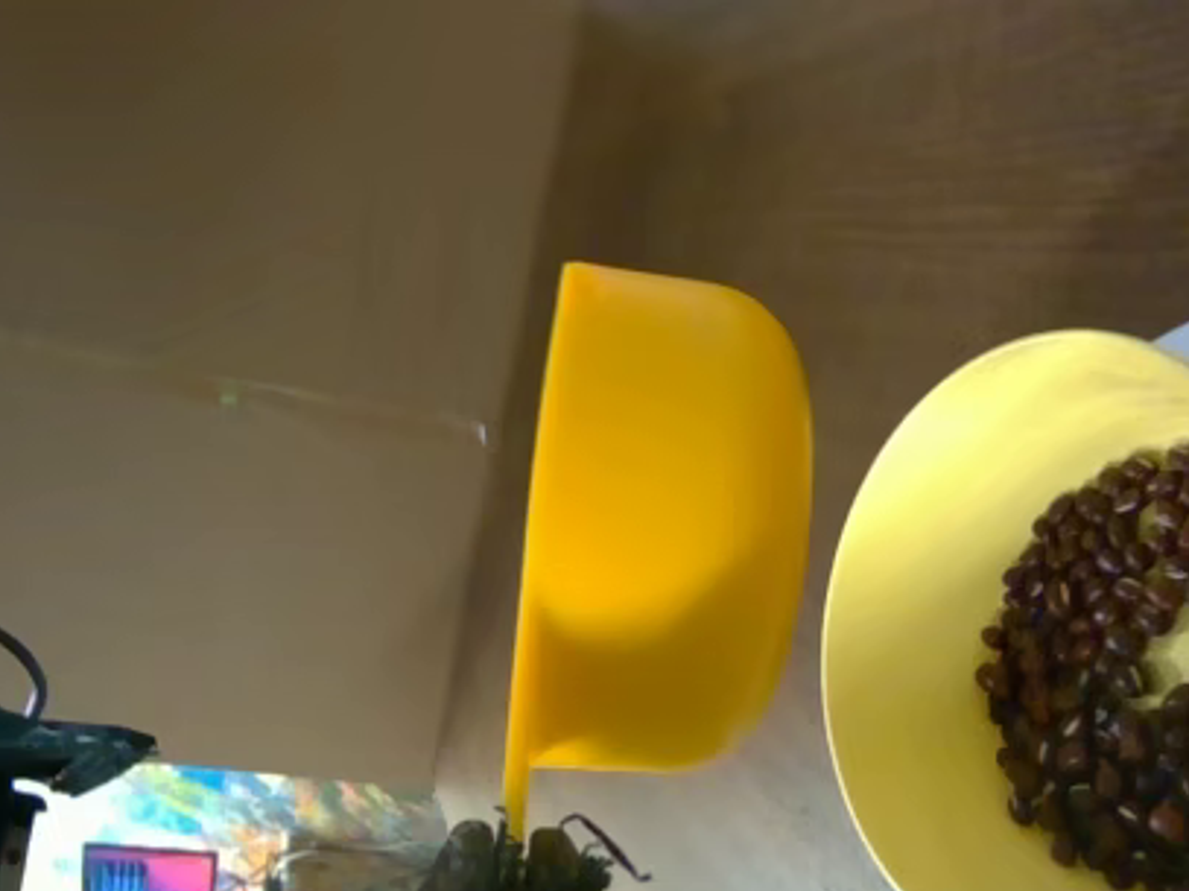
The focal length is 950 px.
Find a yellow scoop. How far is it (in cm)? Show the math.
Position in the image: (676, 448)
Edges: (640, 771), (695, 280)
Size in the image = sqrt((695 - 640)**2 + (771 - 280)**2) = 494 px
Physical size ~ 5.4 cm
Depth = focal length * physical size / size in the image = 950 * 5.4 / 494 = 10.4 cm
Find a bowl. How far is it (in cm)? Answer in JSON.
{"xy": [1070, 398], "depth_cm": 19.5}
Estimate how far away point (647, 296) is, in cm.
10.4
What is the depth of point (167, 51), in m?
0.811
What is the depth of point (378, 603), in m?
0.983
